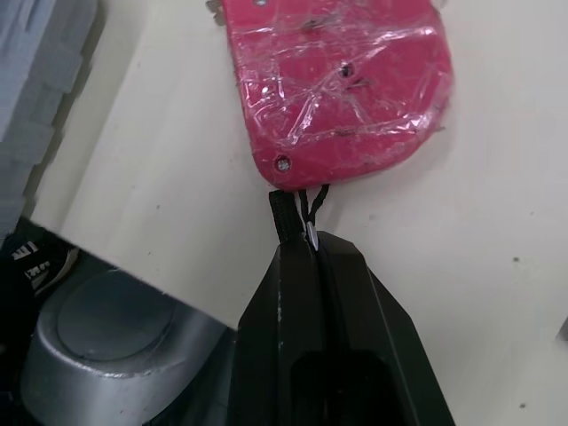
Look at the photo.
**Question:** Can you tell how far the spot at pixel (x=122, y=57) is from the camera (cm)? A rough figure will do. Write numbers in words.
**Answer:** Eleven centimetres.

**Question:** How far off is the spot at pixel (x=505, y=225) from whoever took this picture (cm)? A rough figure will do. Write numbers in words.
**Answer:** Ten centimetres.

**Question:** For this image, determine the depth of the spot at pixel (x=410, y=128). Answer in cm. A rough figure will do. Write numbers in words.
**Answer:** Nine centimetres.

**Question:** If I'm looking through this camera, how far away is the spot at pixel (x=119, y=384) (cm)? A rough figure will do. Write numbers in words.
**Answer:** Seventeen centimetres.

**Question:** How much distance separates the camera from the spot at pixel (x=293, y=223) (cm)? A rough figure will do. Write numbers in words.
**Answer:** Ten centimetres.

**Question:** From the camera, how far is the spot at pixel (x=491, y=316) (cm)? A rough figure will do. Write numbers in words.
**Answer:** Ten centimetres.

**Question:** Judging from the image, how far is the spot at pixel (x=122, y=57) from the spot at pixel (x=119, y=384) (cm)? A rough figure will do. Write numbers in words.
**Answer:** Fifteen centimetres.

**Question:** How far back from the lens is the spot at pixel (x=303, y=108) (cm)? A rough figure will do. Write numbers in words.
**Answer:** Nine centimetres.

